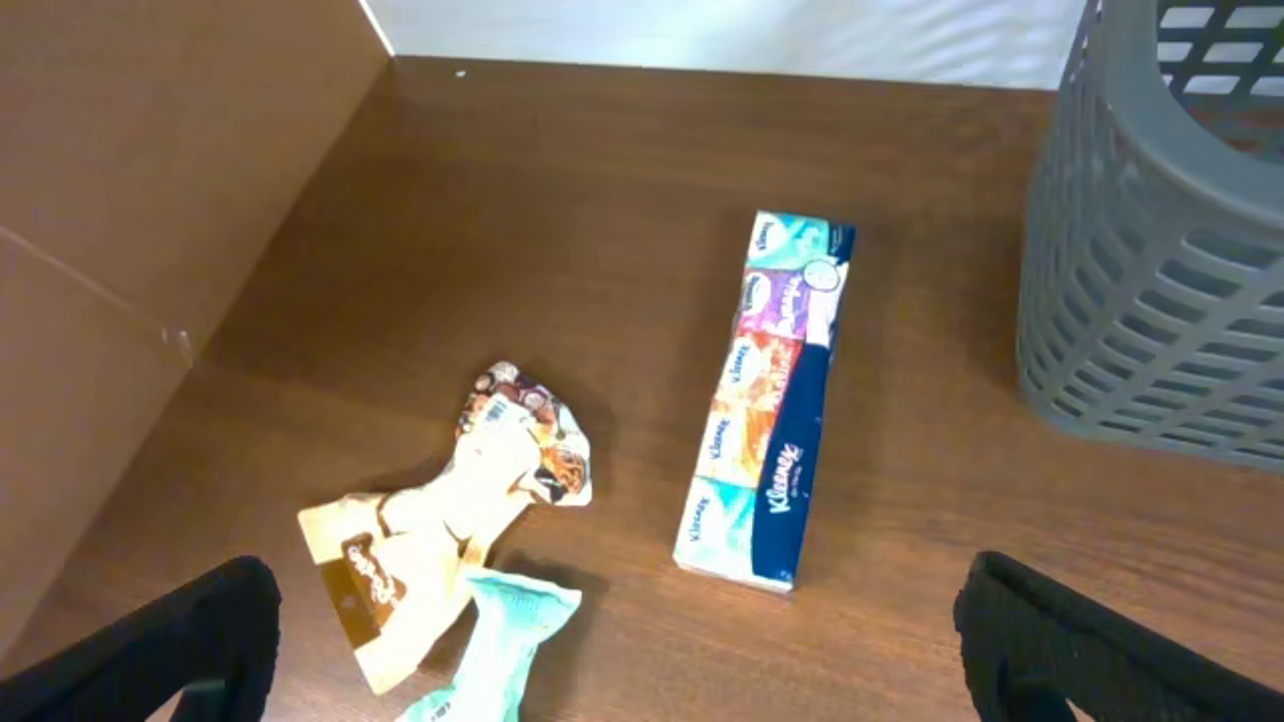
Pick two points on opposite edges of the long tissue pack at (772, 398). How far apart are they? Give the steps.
True span ≈ 7.0 cm
Endpoints: (717, 385), (822, 410)
Apparent span = √((822 - 717)² + (410 - 385)²) = 108 px
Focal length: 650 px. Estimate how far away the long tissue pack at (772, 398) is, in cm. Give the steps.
Distance = focal length × true span / apparent span = 650 × 7.0 / 108 = 42.1 cm
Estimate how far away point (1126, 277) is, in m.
0.274
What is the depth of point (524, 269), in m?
0.591
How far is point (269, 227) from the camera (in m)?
0.669
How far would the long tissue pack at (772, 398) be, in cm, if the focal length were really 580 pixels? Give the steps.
Distance = focal length × true span / apparent span = 580 × 7.0 / 108 = 37.6 cm
